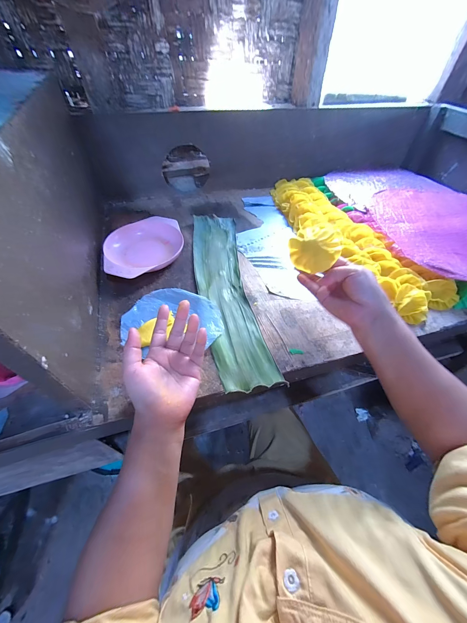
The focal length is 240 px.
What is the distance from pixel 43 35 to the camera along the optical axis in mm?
508

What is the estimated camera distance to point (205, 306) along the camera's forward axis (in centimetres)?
40.7

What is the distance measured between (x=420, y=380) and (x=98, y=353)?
418 mm

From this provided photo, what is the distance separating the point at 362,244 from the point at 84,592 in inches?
24.03

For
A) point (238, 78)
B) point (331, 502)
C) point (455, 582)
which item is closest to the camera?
point (455, 582)

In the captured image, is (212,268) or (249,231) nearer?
(212,268)

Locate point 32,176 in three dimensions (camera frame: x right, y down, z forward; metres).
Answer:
(-0.223, -0.150, 0.270)

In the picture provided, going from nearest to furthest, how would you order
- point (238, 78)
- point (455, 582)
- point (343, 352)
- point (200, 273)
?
1. point (455, 582)
2. point (343, 352)
3. point (200, 273)
4. point (238, 78)

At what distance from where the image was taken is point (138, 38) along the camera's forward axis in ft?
1.813

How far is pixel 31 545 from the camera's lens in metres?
0.728

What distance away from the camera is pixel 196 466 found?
1.671 feet

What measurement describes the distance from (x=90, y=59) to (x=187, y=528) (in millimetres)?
887

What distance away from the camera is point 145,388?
0.873ft

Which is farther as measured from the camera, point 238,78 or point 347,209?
point 238,78

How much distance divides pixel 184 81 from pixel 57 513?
1.330 m

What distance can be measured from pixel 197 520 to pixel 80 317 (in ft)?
1.399

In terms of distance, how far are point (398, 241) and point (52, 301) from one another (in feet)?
1.895

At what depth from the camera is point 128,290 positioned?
1.418ft

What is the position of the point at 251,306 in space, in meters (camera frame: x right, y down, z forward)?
(0.030, -0.009, 0.416)

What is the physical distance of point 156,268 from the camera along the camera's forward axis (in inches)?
17.60

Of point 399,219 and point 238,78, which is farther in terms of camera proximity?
point 238,78

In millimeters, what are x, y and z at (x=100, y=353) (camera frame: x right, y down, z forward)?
(-191, 60, 350)

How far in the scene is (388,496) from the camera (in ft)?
2.803
